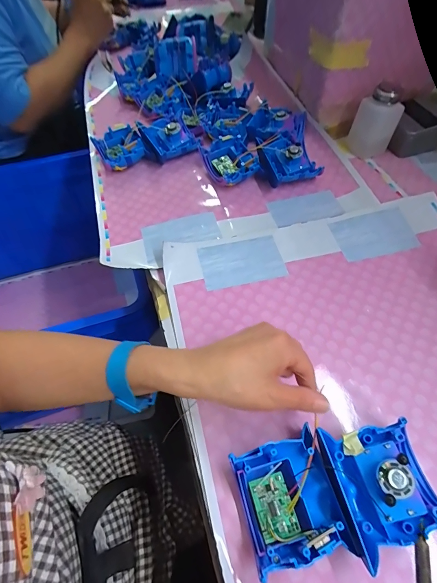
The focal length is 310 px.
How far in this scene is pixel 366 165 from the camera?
529 mm

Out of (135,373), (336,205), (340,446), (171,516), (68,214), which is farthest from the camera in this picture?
(68,214)

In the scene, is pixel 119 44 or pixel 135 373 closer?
pixel 135 373

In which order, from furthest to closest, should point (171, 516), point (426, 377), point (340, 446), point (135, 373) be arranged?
point (171, 516), point (426, 377), point (340, 446), point (135, 373)

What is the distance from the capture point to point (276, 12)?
57.4 centimetres

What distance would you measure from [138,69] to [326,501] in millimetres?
786

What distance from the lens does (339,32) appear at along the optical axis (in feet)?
1.423

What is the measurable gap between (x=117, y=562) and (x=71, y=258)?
85.9cm

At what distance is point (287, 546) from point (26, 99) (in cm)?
86.1

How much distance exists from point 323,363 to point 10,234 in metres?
0.889

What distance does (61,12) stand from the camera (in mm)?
689

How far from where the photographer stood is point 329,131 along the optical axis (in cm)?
55.4

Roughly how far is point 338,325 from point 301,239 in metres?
0.135

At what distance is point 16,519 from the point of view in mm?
190

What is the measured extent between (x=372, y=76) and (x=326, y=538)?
614 mm

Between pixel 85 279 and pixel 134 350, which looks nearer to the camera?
pixel 134 350

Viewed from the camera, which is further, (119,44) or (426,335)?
(119,44)

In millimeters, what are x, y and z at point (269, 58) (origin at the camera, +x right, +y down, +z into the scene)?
(99, -453, 604)

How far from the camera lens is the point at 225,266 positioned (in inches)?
16.19

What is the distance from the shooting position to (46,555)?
0.811ft

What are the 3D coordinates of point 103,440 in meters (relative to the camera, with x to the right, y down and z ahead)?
(-0.164, 0.213, 0.444)

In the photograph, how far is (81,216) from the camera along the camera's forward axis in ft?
2.868

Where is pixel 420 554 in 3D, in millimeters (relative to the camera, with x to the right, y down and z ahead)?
(124, 162, 191)
